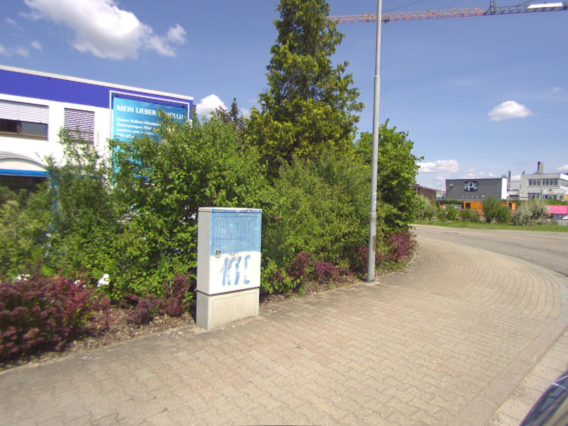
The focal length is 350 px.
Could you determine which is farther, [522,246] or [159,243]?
[522,246]

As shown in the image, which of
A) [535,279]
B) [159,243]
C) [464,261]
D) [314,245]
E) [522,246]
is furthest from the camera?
[522,246]

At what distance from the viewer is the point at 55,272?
5.43 metres

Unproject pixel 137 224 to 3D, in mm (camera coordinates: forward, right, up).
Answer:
(5080, -2114, -165)

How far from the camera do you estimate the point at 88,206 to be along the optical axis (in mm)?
5885

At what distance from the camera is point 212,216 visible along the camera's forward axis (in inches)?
159

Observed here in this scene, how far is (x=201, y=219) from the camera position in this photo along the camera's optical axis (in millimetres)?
4211

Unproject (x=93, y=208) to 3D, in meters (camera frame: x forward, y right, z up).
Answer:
(5.99, -3.26, 0.08)

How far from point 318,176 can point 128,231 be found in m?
4.17

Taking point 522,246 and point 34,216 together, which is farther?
point 522,246

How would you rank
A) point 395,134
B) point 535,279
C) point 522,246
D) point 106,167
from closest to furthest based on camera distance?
point 106,167
point 535,279
point 395,134
point 522,246

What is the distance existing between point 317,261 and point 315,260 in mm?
59

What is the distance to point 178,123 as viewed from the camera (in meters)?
5.17

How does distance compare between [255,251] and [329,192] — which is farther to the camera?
[329,192]

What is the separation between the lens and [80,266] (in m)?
5.54

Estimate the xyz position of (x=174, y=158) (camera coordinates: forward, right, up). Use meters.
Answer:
(5.22, -1.63, 0.78)

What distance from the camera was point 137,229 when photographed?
193 inches

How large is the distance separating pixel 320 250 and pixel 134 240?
436 cm

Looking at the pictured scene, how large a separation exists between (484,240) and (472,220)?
18.7m

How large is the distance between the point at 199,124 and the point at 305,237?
260cm

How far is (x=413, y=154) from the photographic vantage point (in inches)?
407

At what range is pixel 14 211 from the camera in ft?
18.1

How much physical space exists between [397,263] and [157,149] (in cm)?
560
